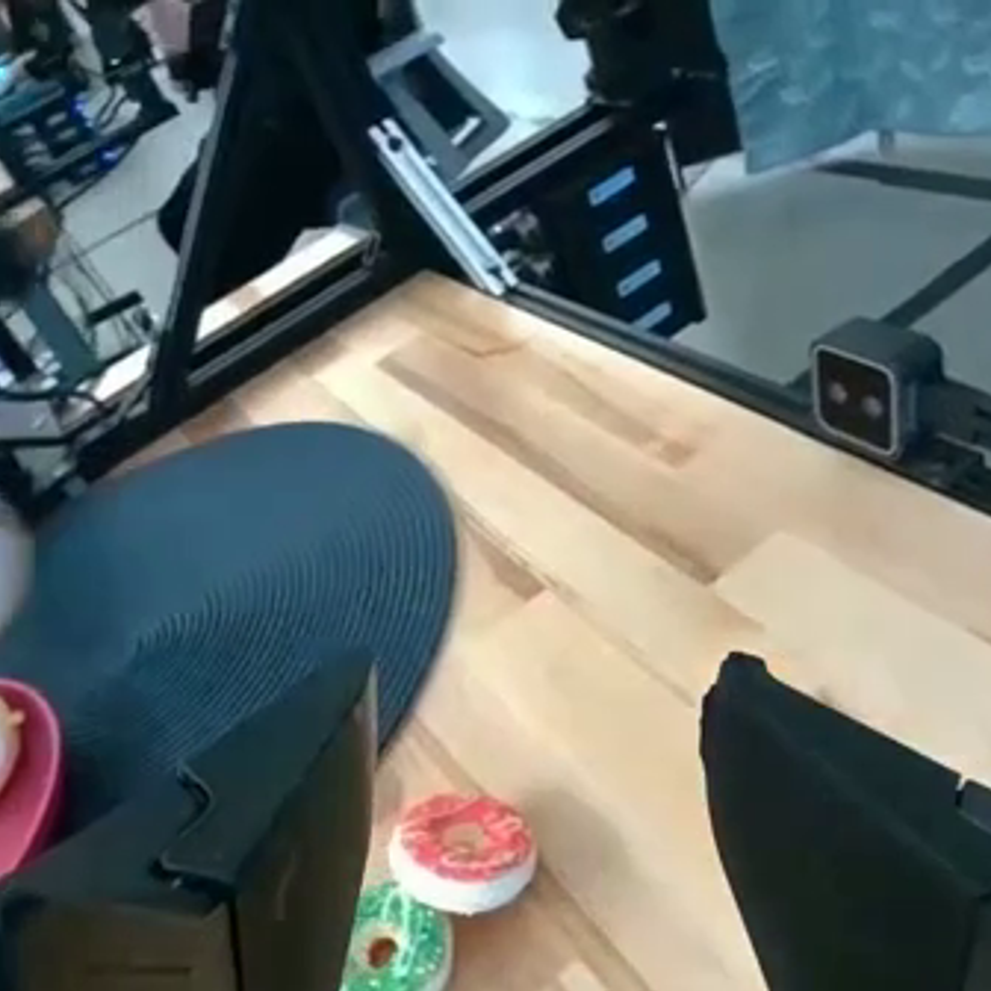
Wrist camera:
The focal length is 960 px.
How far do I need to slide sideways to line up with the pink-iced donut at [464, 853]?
Left: 12mm
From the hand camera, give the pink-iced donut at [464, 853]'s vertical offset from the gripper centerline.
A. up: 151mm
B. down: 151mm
B
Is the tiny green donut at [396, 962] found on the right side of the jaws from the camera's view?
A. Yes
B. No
B
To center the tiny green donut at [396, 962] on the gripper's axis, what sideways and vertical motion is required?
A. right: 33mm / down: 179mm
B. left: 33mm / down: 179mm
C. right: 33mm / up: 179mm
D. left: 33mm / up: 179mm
B
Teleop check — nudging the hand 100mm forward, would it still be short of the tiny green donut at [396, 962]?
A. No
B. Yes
B
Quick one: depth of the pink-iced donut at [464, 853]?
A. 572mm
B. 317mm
B
